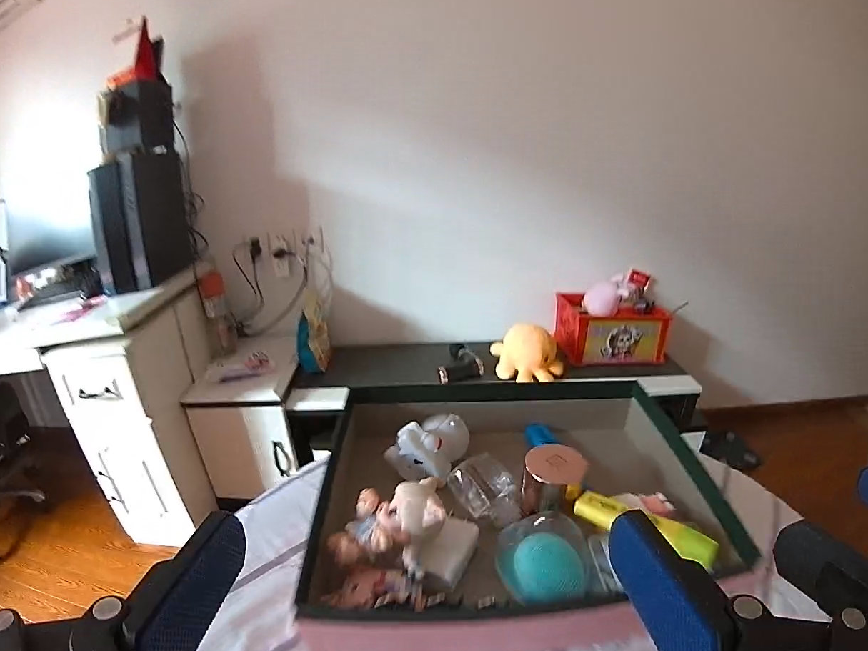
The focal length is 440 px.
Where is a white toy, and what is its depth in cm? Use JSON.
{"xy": [427, 450], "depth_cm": 33.3}
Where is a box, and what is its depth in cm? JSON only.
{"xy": [630, 337], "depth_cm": 120.3}
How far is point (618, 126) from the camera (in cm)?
110.3
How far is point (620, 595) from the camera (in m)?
0.20
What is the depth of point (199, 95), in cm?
99.8
